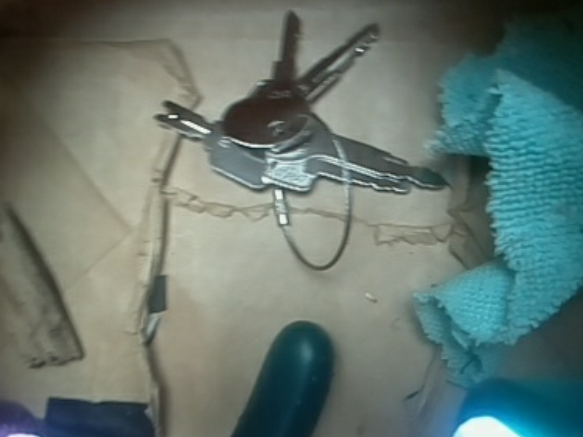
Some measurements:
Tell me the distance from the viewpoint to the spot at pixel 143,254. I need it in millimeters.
That's 196 mm.
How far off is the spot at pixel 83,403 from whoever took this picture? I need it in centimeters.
19.6 cm.
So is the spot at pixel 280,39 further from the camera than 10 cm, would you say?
yes
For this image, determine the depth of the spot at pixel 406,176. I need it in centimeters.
Estimated at 18.4 cm.
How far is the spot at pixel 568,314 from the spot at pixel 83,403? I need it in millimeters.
Around 182 mm.
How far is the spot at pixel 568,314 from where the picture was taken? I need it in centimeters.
It's about 17.3 cm away.
